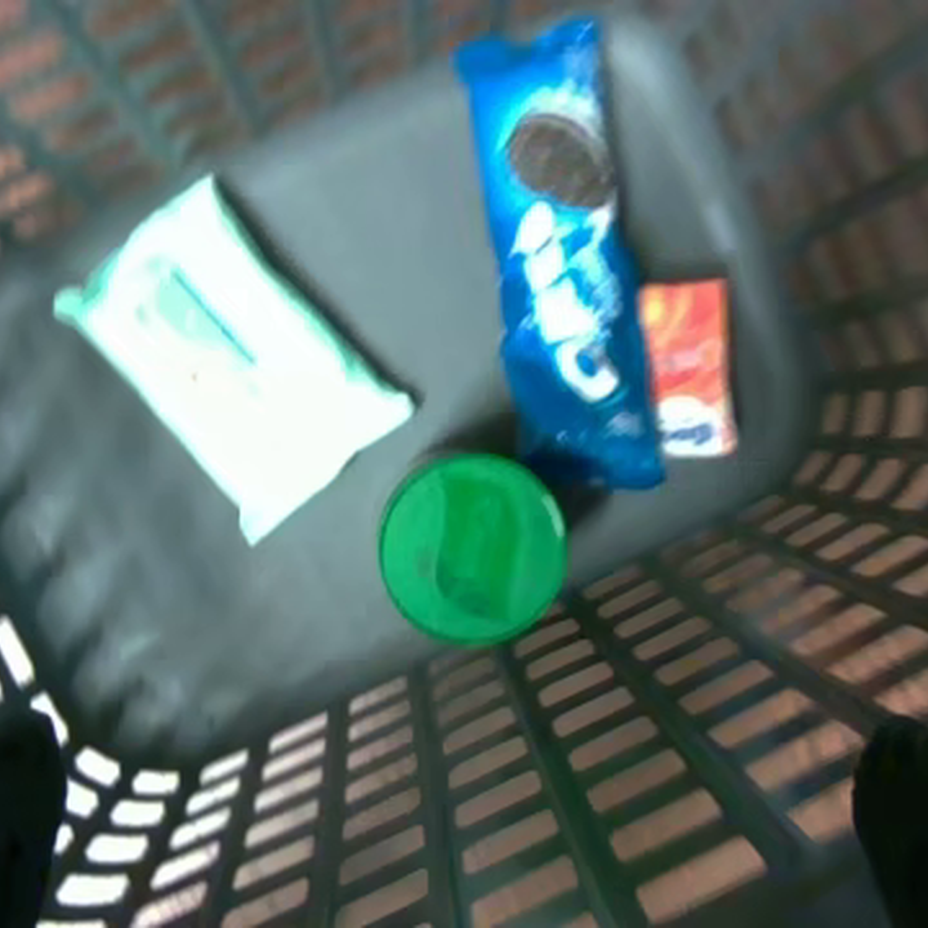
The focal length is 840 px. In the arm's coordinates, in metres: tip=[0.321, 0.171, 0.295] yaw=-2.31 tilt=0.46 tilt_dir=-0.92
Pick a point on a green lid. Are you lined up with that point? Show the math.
Green lid: pixel (475, 552)
Going straight down, the gripper lands at: (402, 560)
Error right in the picture ≈ 0.024 m
Error up in the picture ≈ 0.003 m
Picture right, in the arm's axes = (cos(yaw), sin(yaw)) = (cos(-2.31), sin(-2.31)) = (-0.674, -0.739)
Picture up, in the arm's axes = (-sin(yaw), cos(yaw)) = (0.739, -0.674)
Move = error right × picture right + error up × picture up = 0.024 × (-0.674, -0.739) + 0.003 × (0.739, -0.674) = (-0.014, -0.020) m
Goal = tip + move = (0.321, 0.171) + (-0.014, -0.020) = (0.307, 0.151) m
Distance to move = √((-0.014)² + (-0.020)²) = 0.024 m
Lined up (within 0.02 m)? 0.024 ≥ 0.02, so no
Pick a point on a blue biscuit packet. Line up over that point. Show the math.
Blue biscuit packet: pixel (570, 349)
Going straight down, the gripper lands at: (402, 560)
Error right in the picture ≈ 0.069 m
Error up in the picture ≈ 0.080 m
Picture right, in the arm's axes = (cos(yaw), sin(yaw)) = (cos(-2.31), sin(-2.31)) = (-0.674, -0.739)
Picture up, in the arm's axes = (-sin(yaw), cos(yaw)) = (0.739, -0.674)
Move = error right × picture right + error up × picture up = 0.069 × (-0.674, -0.739) + 0.080 × (0.739, -0.674) = (0.013, -0.105) m
Goal = tip + move = (0.321, 0.171) + (0.013, -0.105) = (0.334, 0.066) m
Distance to move = √(0.013² + (-0.105)²) = 0.106 m
Lined up before moving (within 0.02 m)? 0.106 ≥ 0.02, so no
